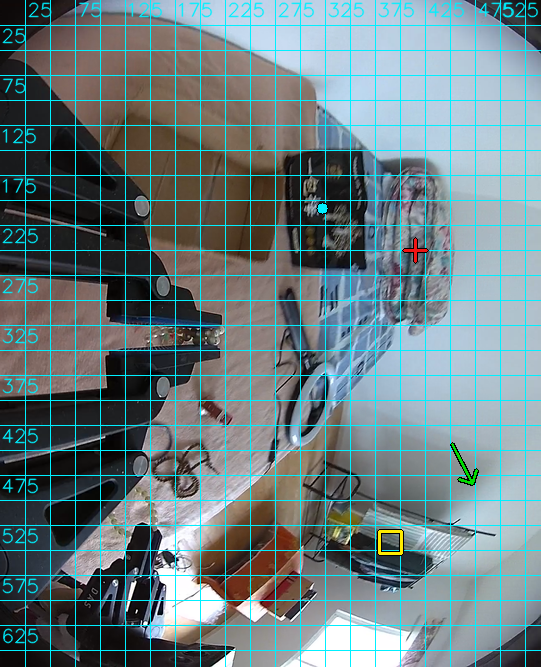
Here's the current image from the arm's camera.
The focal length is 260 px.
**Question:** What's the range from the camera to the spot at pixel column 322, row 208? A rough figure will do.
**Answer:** 43 cm

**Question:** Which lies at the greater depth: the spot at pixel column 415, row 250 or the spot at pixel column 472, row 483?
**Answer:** The spot at pixel column 472, row 483

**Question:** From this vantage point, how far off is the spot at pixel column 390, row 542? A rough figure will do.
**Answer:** 147 cm

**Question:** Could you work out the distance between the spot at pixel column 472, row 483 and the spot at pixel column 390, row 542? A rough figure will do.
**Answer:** 84 cm

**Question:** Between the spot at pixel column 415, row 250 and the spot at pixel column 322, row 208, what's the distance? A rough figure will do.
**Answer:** 73 cm

